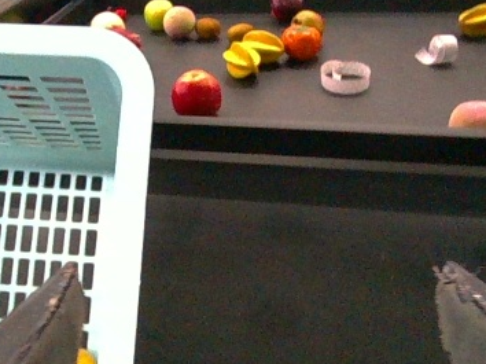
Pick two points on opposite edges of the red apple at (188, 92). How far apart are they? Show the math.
Actual span ≈ 9.8 cm
Endpoints: (170, 92), (221, 92)
Apparent span = 221 - 170 = 51 px
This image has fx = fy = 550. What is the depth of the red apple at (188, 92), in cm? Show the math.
Depth = focal length · actual span / apparent span = 550 · 9.8 / 51 = 105.7 cm
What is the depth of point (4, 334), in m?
0.079
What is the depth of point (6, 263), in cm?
48.0
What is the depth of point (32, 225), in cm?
48.4
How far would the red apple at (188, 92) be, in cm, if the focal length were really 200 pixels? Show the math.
Depth = focal length · actual span / apparent span = 200 · 9.8 / 51 = 38.4 cm
